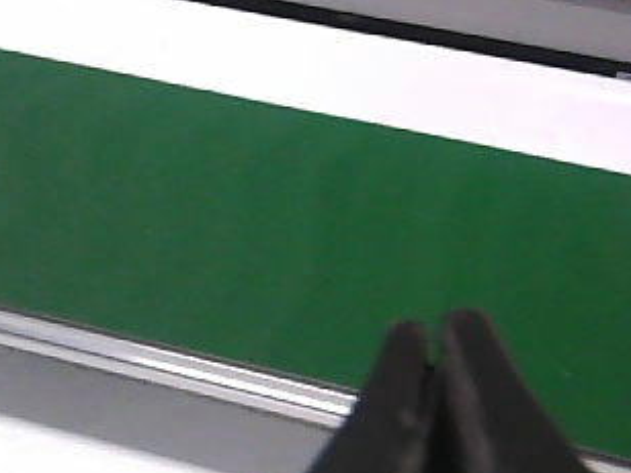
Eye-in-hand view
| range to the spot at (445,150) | 18.0 inches |
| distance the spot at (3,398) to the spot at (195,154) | 5.1 inches |
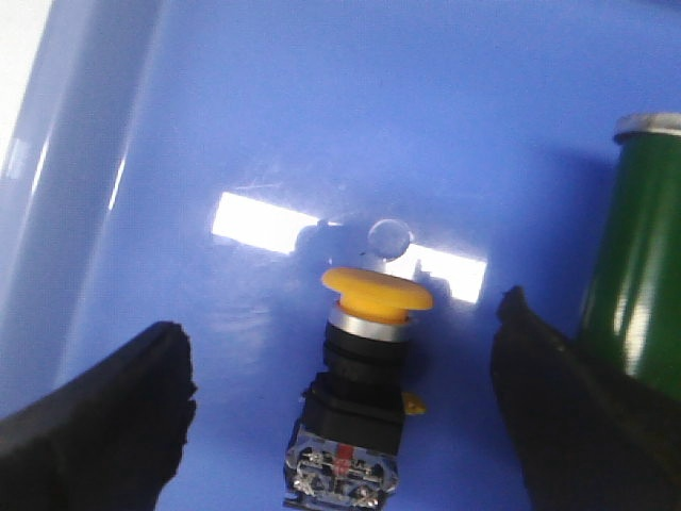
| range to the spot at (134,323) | 7.9 inches |
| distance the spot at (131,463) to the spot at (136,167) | 5.6 inches |
